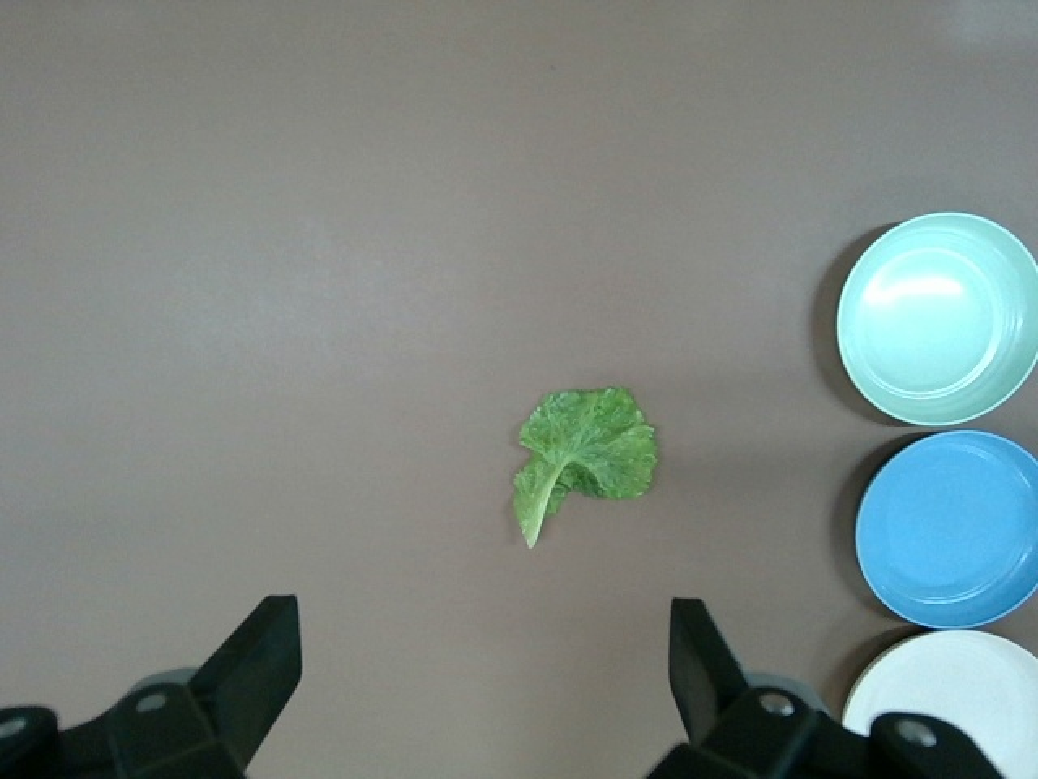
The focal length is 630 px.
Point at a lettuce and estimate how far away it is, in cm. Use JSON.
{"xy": [589, 438], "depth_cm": 60.4}
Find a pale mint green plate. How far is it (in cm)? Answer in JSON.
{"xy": [938, 301], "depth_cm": 60.2}
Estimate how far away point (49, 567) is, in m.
0.63
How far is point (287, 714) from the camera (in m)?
0.65
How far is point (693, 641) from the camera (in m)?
0.13
